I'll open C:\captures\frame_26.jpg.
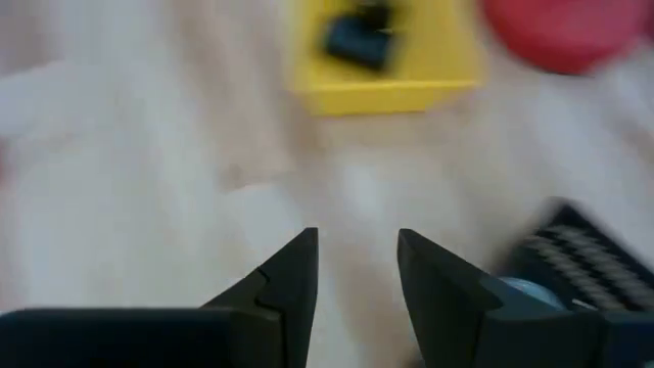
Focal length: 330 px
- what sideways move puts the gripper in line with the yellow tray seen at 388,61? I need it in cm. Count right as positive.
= 3.7
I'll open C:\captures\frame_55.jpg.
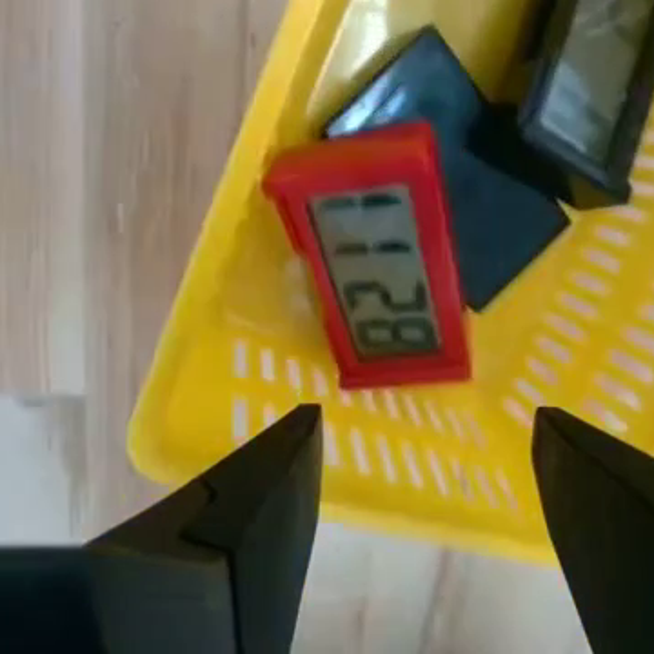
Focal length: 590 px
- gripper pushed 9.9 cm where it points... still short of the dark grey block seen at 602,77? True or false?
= false
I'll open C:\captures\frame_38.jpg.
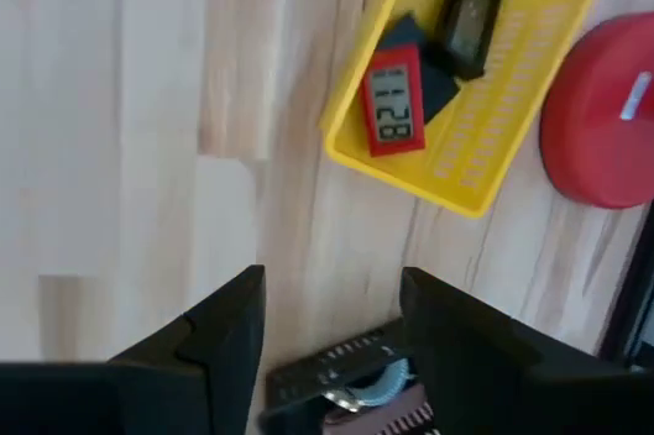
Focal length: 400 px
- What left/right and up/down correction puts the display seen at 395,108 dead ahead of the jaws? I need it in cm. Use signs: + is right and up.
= 4.9, 3.2
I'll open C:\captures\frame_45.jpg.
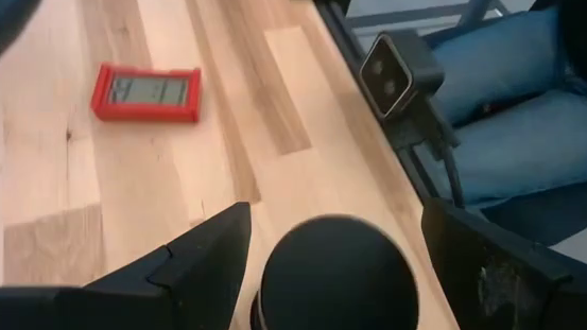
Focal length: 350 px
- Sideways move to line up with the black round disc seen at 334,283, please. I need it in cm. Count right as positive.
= -0.3
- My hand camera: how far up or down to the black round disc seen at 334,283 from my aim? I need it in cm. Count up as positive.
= -0.9
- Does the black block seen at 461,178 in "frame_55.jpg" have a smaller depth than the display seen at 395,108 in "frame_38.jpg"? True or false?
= true
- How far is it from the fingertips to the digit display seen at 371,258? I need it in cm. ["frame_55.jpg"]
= 4.3
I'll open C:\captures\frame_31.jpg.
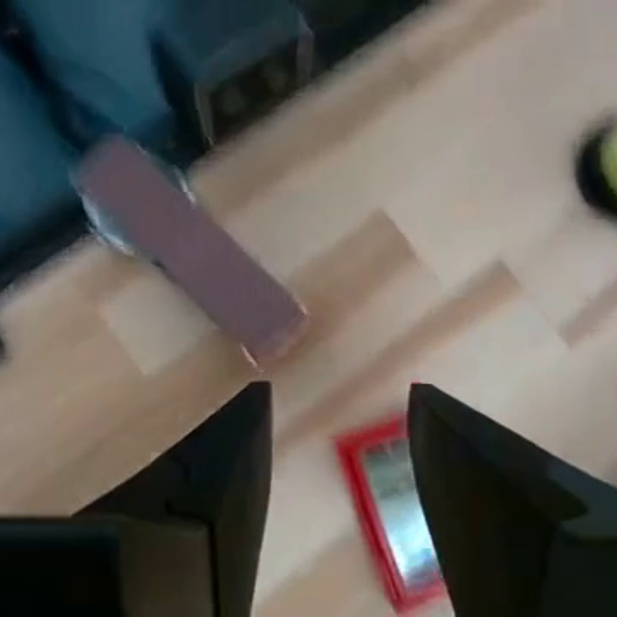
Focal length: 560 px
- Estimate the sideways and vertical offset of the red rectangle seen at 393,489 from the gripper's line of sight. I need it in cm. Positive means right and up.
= 2.5, -6.6
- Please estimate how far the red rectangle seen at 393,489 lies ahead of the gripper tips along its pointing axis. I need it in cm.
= 6.0
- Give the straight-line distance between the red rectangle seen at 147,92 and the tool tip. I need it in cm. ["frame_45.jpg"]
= 17.1
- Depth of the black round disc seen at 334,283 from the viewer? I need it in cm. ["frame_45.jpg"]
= 9.2
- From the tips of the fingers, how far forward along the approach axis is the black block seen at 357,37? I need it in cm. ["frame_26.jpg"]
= 18.5
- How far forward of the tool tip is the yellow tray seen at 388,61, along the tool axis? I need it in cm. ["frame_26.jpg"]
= 17.8
